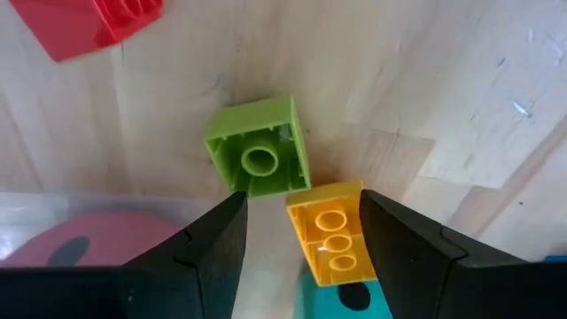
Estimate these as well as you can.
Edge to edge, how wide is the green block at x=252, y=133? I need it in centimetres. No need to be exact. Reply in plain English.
About 3 cm across.
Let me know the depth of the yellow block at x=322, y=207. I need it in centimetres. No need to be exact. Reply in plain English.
Roughly 12 cm from the viewpoint.
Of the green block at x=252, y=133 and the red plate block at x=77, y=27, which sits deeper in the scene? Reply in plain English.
The green block, it's more distant.
